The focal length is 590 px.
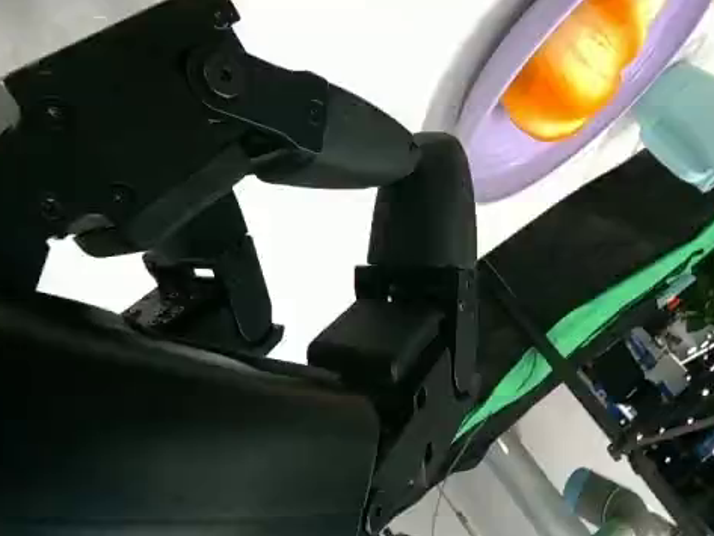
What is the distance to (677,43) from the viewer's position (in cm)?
36.7

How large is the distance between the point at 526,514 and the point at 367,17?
167.4cm

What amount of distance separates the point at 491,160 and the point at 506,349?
0.550 m

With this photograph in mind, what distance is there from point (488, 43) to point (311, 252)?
0.152 meters

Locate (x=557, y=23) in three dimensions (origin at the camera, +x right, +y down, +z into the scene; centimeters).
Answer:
(8.7, -10.6, 24.8)

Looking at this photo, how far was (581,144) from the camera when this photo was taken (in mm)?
418

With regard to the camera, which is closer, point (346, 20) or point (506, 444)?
point (346, 20)

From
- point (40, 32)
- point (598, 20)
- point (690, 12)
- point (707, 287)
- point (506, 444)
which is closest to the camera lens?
point (40, 32)

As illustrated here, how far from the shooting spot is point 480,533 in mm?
1711

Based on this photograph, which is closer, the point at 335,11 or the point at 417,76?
the point at 335,11

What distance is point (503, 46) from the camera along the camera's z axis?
0.886ft

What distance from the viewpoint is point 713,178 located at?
471 mm

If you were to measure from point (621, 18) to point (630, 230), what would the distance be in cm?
74.6

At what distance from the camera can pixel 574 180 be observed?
587 mm

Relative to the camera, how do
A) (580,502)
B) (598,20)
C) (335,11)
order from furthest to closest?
(580,502) → (598,20) → (335,11)

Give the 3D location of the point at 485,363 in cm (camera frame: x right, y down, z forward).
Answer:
(19.5, 14.4, 89.3)

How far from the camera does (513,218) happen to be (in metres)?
0.560

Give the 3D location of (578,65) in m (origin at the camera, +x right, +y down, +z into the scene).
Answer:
(0.105, -0.097, 0.273)

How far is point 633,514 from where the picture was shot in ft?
4.184

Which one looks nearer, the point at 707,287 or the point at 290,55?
the point at 290,55

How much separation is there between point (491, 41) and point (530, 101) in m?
0.040

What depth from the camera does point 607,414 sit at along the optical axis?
0.814 metres

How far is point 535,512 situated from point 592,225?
3.282 ft
